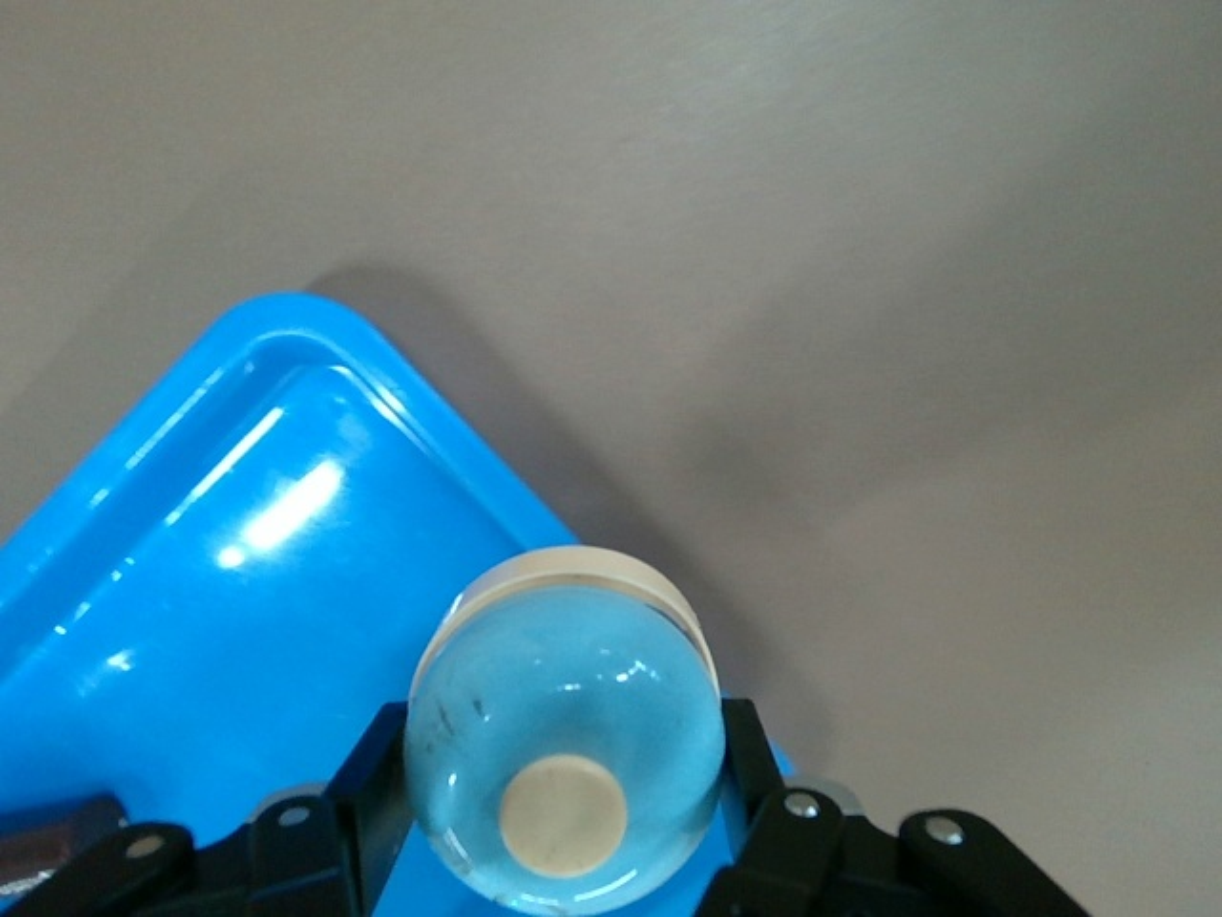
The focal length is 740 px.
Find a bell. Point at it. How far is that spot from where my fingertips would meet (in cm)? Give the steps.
Where the fingertips would meet: at (566, 730), depth ~ 16.4 cm
Bell: at (566, 726), depth ~ 11.5 cm
Forward = object depth - fingertip depth = 11.5 - 16.4 = -4.9 cm
Right of the fingertips ~ 0.3 cm
Down from the fingertips ~ -1.8 cm
Straight-line distance = sqrt(forward**2 + right**2 + down**2) = sqrt((-4.9)**2 + 0.3**2 + (-1.8)**2) = 5.2 cm
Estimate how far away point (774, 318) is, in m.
0.247
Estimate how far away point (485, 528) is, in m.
0.258
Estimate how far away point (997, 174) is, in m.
0.235
